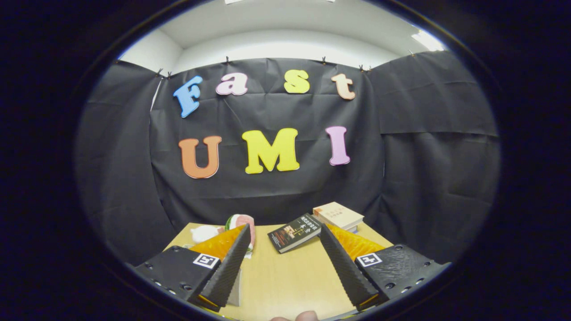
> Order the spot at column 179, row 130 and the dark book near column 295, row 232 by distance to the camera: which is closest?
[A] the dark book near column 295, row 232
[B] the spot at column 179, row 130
[A] the dark book near column 295, row 232
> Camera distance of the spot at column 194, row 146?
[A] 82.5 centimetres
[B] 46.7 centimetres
[A] 82.5 centimetres
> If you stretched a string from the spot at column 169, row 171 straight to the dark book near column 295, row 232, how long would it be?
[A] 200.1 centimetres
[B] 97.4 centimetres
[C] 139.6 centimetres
[B] 97.4 centimetres
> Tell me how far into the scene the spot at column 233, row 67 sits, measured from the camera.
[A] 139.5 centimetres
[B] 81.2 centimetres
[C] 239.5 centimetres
[B] 81.2 centimetres
